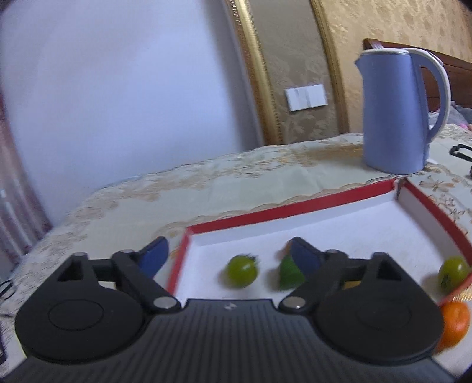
[request] I need the width of the green round fruit near [241, 269].
[reply] 31 mm
